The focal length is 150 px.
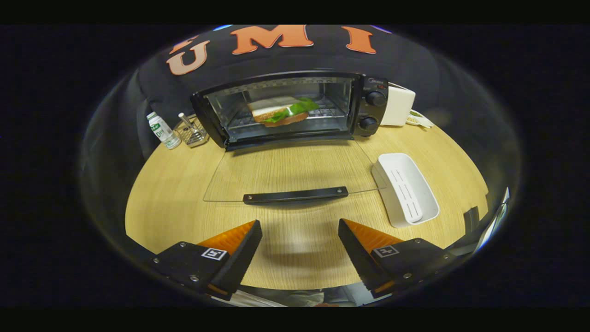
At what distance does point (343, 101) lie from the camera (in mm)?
284

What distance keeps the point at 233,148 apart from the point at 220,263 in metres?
0.30

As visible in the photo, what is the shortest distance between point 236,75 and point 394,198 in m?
0.84

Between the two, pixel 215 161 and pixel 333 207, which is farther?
pixel 215 161

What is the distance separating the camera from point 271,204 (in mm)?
252

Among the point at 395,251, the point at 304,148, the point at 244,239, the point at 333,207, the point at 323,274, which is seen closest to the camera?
the point at 395,251

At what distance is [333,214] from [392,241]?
146 mm

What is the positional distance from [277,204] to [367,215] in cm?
15.5

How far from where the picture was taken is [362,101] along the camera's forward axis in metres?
0.23

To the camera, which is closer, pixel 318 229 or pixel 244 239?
pixel 244 239

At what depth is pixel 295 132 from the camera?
316 mm

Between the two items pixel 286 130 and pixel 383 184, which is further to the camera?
pixel 286 130

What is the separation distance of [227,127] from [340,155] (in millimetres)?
262

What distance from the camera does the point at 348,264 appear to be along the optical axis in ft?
0.58

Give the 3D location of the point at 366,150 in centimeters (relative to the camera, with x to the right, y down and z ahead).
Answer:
(15.2, -5.6, 31.2)

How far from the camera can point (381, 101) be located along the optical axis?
21.8cm

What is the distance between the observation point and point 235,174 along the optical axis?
0.30m

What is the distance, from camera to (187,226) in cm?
23.5

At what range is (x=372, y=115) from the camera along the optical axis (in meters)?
0.26

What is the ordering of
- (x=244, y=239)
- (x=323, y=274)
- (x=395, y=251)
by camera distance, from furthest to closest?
(x=323, y=274), (x=244, y=239), (x=395, y=251)

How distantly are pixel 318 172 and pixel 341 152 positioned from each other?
7.8 centimetres

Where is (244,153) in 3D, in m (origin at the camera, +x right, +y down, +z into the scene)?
(-0.128, -0.051, 0.341)

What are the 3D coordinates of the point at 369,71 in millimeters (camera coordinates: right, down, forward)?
(368, -602, 549)
